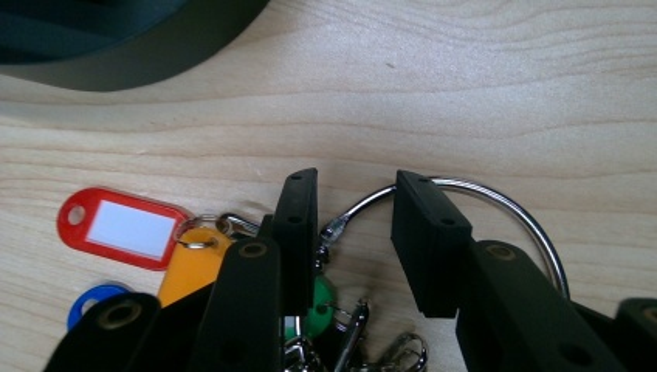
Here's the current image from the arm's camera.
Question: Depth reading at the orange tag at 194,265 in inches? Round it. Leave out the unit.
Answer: 4

